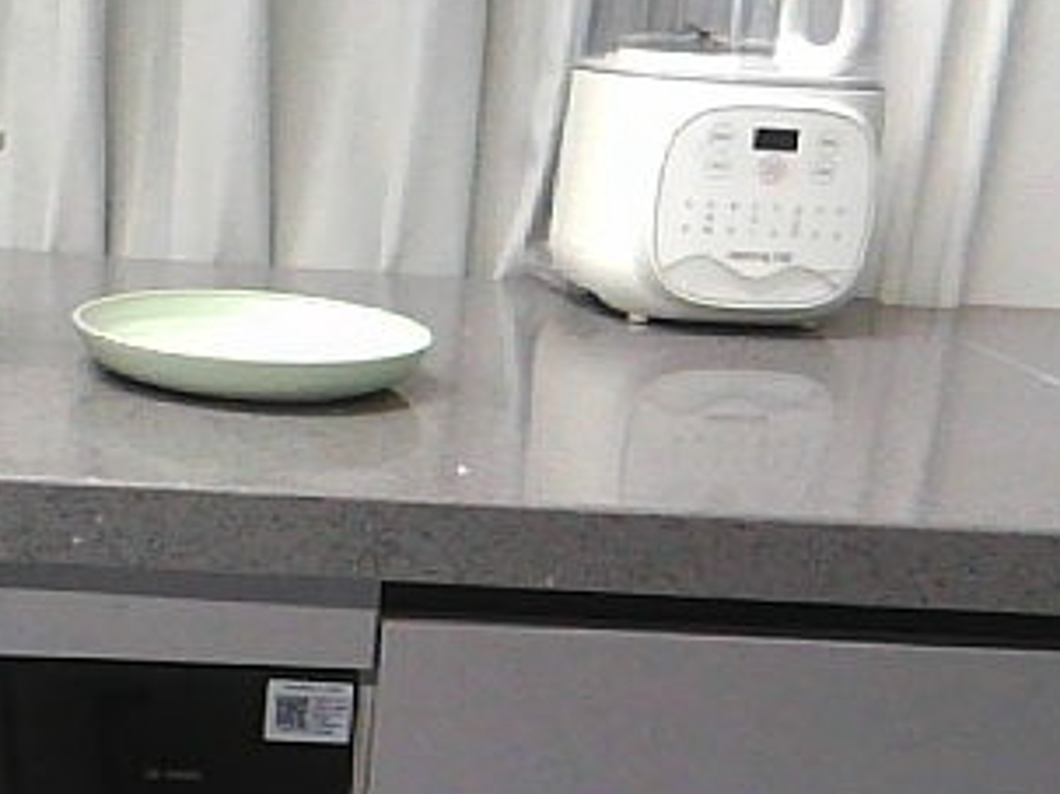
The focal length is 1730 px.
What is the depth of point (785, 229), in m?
1.154
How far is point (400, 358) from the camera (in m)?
0.900
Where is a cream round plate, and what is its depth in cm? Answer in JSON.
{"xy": [232, 327], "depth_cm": 102.4}
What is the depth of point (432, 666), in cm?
78.5
